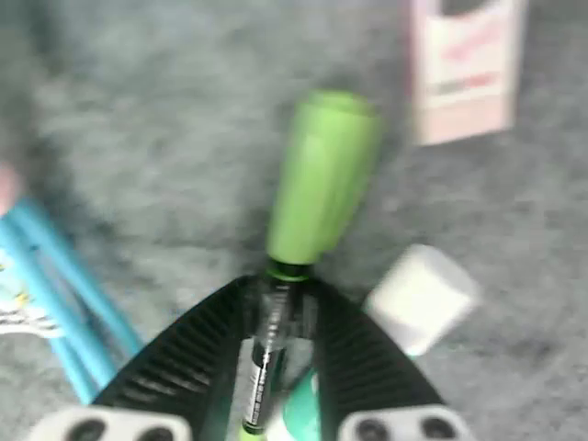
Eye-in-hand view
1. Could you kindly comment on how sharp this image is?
The image is rather blurry, with soft edges on most of the objects.
2. Which is closer to the camera if you compare pixel [451, 202] and pixel [508, 346]?
Pixel [451, 202], it seems.
3. Is the spot at [322, 184] more than 80 millimeters from where the picture was taken?
yep
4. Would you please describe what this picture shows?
A black gripper is positioned around a pen-like item with a bright green end, lying on a mottled grey surface among a white object, blue sticks and a pink-and-white item.
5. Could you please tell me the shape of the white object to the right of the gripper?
Roughly a short cylinder
6. I'd like the distance from the camera to the spot at [423, 296].
The camera is 112 millimeters from the spot at [423, 296].
